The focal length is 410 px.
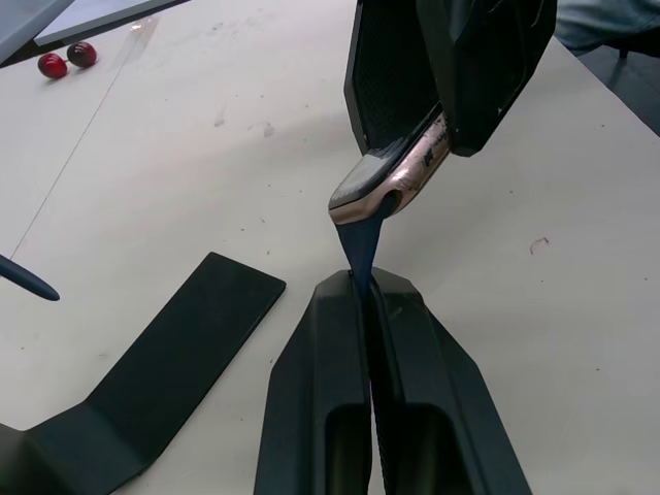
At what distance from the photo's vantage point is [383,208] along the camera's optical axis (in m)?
0.077

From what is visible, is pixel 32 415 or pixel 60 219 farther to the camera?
pixel 60 219

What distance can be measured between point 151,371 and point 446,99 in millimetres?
169

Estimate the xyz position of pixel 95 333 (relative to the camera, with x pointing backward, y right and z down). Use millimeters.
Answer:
(-213, -121, 45)

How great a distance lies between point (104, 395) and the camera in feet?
0.588

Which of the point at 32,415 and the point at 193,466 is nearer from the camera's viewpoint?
the point at 193,466

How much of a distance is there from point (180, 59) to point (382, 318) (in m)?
0.464

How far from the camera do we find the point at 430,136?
3.04 inches

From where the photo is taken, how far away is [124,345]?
202mm

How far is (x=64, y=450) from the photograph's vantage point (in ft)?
0.504

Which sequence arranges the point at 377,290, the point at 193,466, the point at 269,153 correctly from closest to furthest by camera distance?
the point at 377,290 → the point at 193,466 → the point at 269,153

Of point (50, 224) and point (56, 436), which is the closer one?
point (56, 436)

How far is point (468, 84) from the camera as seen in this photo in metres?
0.073

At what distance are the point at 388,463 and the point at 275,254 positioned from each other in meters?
0.154

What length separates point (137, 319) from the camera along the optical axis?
8.30 inches

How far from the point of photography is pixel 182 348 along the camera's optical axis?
0.607 ft

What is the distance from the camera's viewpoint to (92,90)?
463mm

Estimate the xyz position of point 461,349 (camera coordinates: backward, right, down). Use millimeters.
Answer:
(-68, 23, 17)

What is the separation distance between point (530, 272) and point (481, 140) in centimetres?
10.8

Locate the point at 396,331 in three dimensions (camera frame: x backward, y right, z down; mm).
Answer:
(-68, 12, 14)

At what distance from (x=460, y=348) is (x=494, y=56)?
0.053m

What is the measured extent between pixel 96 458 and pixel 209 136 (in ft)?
0.753

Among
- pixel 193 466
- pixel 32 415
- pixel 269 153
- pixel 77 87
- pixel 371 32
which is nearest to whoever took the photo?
pixel 371 32
